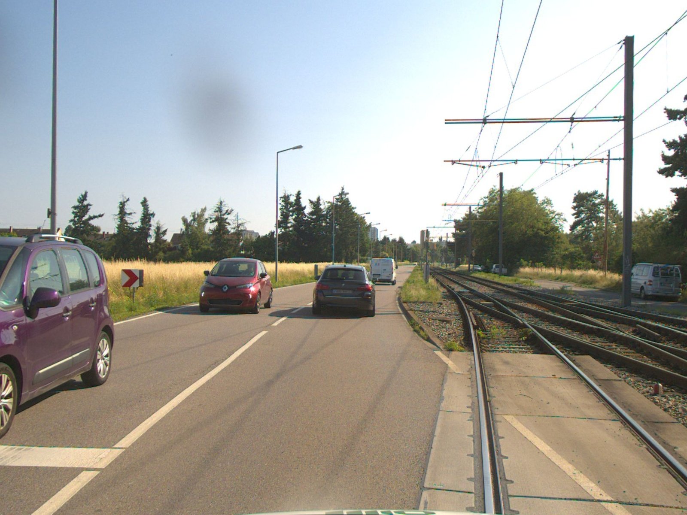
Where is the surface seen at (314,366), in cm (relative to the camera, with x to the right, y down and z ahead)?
(-43, 149, 1000)

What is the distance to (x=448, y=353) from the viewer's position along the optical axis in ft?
39.0

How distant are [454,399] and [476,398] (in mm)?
307

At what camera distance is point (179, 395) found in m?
7.61

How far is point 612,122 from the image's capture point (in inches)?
1145

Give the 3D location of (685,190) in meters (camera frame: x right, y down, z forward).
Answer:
(26.40, -4.90, 53.44)

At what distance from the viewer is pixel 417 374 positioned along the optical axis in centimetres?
952

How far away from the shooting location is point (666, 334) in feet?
57.7

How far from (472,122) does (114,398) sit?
2478cm

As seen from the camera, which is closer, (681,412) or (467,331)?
(681,412)

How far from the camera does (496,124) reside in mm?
29647

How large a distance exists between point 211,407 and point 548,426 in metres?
3.31

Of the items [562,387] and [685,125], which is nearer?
[562,387]

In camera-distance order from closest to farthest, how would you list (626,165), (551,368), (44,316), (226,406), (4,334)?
(4,334), (44,316), (226,406), (551,368), (626,165)

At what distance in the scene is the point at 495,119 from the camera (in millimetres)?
29512

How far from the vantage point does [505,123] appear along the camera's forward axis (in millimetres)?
29581

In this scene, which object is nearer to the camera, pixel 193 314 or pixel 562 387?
pixel 562 387

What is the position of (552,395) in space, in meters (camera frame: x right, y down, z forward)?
(2.47, 1.55, 8.19)

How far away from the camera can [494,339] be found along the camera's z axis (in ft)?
53.6

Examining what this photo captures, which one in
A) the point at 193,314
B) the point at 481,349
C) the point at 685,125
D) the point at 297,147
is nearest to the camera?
the point at 481,349

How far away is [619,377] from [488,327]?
377 inches

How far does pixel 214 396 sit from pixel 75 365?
1.47 m

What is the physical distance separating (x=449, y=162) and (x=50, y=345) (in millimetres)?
24843
